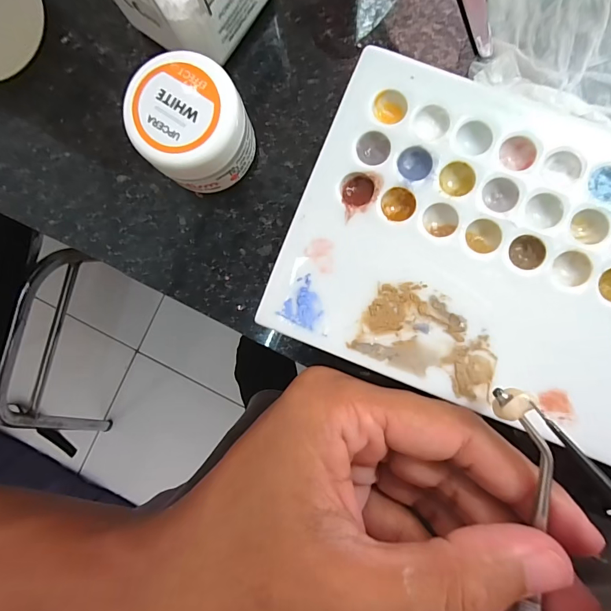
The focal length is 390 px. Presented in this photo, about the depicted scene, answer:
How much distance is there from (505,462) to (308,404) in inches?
2.25

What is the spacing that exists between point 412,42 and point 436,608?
6.49 inches

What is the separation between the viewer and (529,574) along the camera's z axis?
0.09 meters

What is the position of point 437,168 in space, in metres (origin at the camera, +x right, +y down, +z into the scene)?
(0.041, -0.042, 0.119)

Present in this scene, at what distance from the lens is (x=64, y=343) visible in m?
0.83

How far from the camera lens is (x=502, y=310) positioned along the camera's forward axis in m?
0.12

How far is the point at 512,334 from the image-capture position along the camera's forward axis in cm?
11.7

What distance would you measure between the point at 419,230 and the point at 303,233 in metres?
0.04

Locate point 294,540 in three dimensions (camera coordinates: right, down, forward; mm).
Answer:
(-3, 63, 103)

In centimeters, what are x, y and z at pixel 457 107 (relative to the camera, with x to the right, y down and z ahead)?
(4.7, -6.1, 11.9)

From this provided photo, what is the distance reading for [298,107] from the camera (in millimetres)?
133

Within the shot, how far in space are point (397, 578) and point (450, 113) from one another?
5.14 inches

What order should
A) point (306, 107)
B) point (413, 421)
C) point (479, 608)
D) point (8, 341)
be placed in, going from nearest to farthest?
point (479, 608) < point (413, 421) < point (306, 107) < point (8, 341)

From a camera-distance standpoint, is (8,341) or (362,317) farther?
(8,341)

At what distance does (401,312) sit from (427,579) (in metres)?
0.07

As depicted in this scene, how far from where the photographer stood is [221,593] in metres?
0.10

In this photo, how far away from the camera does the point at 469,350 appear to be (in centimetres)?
11.8

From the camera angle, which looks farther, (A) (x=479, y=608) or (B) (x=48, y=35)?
(B) (x=48, y=35)

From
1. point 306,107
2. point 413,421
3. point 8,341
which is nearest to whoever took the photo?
point 413,421

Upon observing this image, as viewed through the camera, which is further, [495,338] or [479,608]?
[495,338]

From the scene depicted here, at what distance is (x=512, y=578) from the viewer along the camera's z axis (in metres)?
0.09

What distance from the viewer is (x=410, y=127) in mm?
121

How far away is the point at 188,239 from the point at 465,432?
0.11 m
